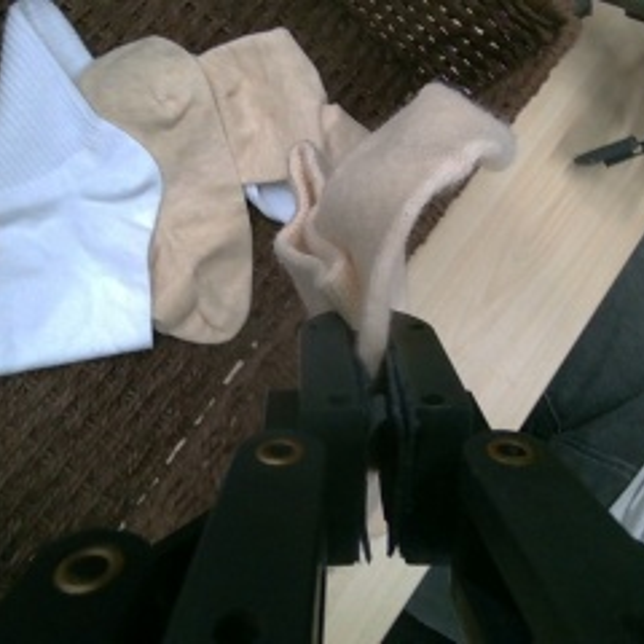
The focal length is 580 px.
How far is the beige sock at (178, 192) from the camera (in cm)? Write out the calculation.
Actual span ~ 16.6 cm
Edges: (132, 45), (224, 339)
Span in pixels = sqrt((224 - 132)**2 + (339 - 45)**2) = 308 px
Distance = focal length * actual span / span in pixels = 580 * 16.6 / 308 = 31.3 cm
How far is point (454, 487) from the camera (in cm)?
8.0
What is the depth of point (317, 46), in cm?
36.3
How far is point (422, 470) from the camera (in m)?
0.080
